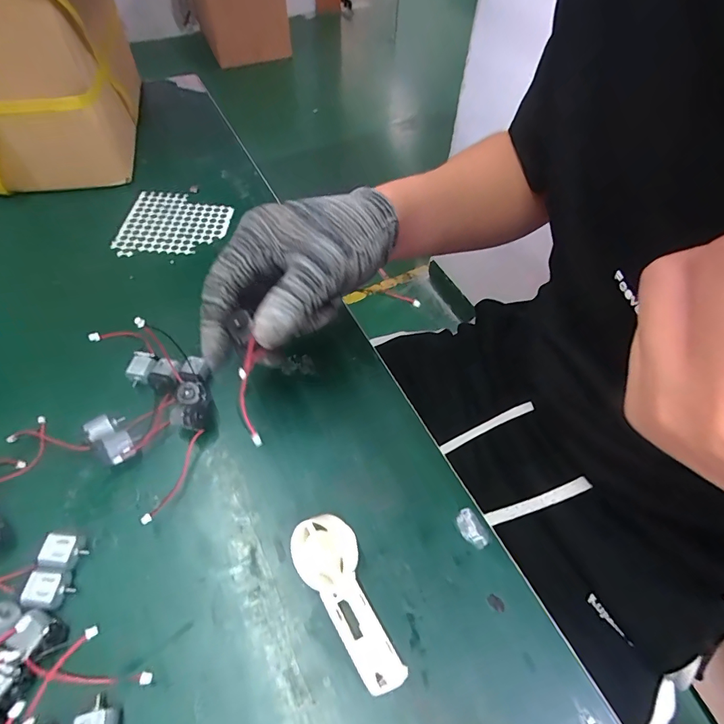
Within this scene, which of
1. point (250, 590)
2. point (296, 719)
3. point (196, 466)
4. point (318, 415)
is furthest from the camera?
point (318, 415)

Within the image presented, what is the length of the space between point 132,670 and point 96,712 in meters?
0.02

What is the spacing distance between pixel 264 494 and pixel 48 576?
0.408 ft

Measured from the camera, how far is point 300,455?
12.11 inches

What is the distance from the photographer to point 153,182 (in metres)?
0.46

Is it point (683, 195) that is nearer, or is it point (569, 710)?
point (569, 710)

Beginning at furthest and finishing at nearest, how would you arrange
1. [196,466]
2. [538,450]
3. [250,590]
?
1. [538,450]
2. [196,466]
3. [250,590]

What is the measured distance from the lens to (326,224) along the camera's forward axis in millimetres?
260

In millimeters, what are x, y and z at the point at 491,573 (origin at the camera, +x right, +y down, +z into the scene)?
(82, 134, 267)

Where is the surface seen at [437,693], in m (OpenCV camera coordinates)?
(0.041, 0.182, 0.231)

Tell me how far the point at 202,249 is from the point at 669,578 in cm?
49.5

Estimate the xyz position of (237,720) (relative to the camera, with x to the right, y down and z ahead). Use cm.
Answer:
(-6.5, 18.6, 21.9)

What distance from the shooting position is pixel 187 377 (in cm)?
31.6

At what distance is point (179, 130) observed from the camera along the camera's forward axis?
0.52 m

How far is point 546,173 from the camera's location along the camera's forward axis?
35.4 cm

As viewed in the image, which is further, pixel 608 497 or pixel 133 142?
pixel 133 142

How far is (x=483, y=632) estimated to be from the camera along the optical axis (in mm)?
249

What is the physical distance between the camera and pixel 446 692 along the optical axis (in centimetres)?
23.2

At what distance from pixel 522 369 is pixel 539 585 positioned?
19.6 centimetres

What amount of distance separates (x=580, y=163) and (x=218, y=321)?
12.15 inches

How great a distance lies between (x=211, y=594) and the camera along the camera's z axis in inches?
9.90

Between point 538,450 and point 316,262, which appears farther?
point 538,450

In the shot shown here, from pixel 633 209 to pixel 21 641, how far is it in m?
0.50
